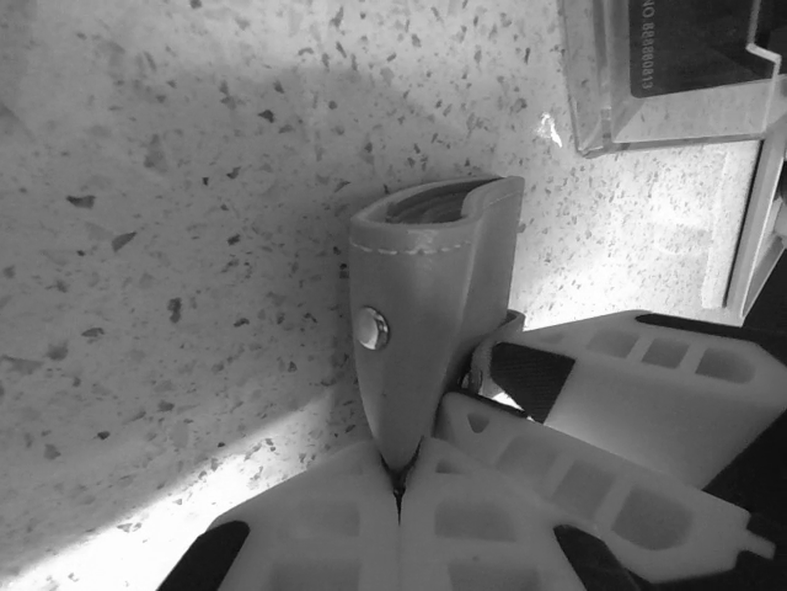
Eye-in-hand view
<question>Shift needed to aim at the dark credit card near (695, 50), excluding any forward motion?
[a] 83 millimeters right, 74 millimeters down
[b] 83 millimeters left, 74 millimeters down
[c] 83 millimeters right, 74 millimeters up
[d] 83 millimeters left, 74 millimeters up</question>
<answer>[c] 83 millimeters right, 74 millimeters up</answer>
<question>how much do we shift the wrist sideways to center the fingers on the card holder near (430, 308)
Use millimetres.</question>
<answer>4 millimeters right</answer>
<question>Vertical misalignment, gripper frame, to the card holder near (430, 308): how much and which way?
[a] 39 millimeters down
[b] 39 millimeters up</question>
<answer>[b] 39 millimeters up</answer>
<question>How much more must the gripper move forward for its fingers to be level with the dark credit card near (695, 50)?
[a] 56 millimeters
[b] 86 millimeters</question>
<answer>[b] 86 millimeters</answer>
